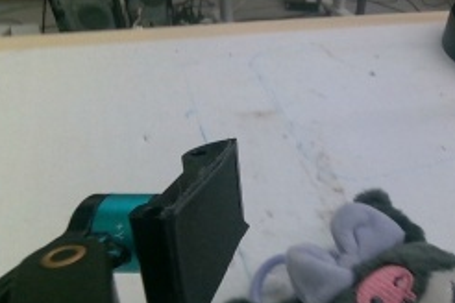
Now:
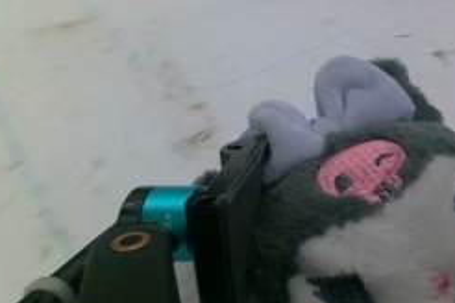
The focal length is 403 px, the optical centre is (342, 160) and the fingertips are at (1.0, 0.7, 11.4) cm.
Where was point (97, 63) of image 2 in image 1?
[276, 145]
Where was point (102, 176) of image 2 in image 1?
[271, 223]
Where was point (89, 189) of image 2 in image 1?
[262, 230]
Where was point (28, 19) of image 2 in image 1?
[238, 105]
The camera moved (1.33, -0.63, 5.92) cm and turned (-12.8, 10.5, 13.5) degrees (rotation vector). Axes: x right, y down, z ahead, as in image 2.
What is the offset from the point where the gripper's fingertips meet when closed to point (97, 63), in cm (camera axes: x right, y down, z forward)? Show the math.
In image 1: (276, 145)
Lens distortion: small
With the camera's turn undone = (276, 145) rotated by (12.8, -10.5, -13.5) degrees = (181, 77)
Parallax in x = 181 − 97 = 84 px
Pixels from centre = 181 − 342 = -161 px
Depth = (focal length × move right − pixels from centre × move ahead) / parallax = (403 × 1.33 − (-161) × 5.92) / 84 = (535.99 − (-953.12)) / 84 = 1489.11 / 84 = 17.7 cm
Right of the camera = (x − centre x) × depth / focal length = (97 − 342) × 17.7 / 403 = -10.8 cm
Down from the camera = (y − centre y) × depth / focal length = (63 − 160) × 17.7 / 403 = -4.3 cm
From the fingertips = (right, down, depth) − fingertips = (-10.8, -4.3, 17.7) − (1.0, 0.7, 11.4) = (-11.8, -5.0, 6.3) cm
Would the fingertips close on that exact spot? no
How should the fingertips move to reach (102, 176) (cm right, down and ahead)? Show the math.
In image 1: (271, 223)
Lens distortion: small
With the camera's turn undone = (271, 223) rotated by (12.8, -10.5, -13.5) degrees = (200, 158)
Parallax in x = 200 − 102 = 98 px
Pixels from centre = 200 − 342 = -142 px
Depth = (focal length × move right − pixels from centre × move ahead) / parallax = (403 × 1.33 − (-142) × 5.92) / 98 = (535.99 − (-840.64)) / 98 = 1376.63 / 98 = 14.0 cm
Right of the camera = (x − centre x) × depth / focal length = (102 − 342) × 14.0 / 403 = -8.3 cm
Down from the camera = (y − centre y) × depth / focal length = (176 − 160) × 14.0 / 403 = 0.6 cm
From the fingertips = (right, down, depth) − fingertips = (-8.3, 0.6, 14.0) − (1.0, 0.7, 11.4) = (-9.3, -0.1, 2.6) cm
Would the fingertips close on that exact spot? no
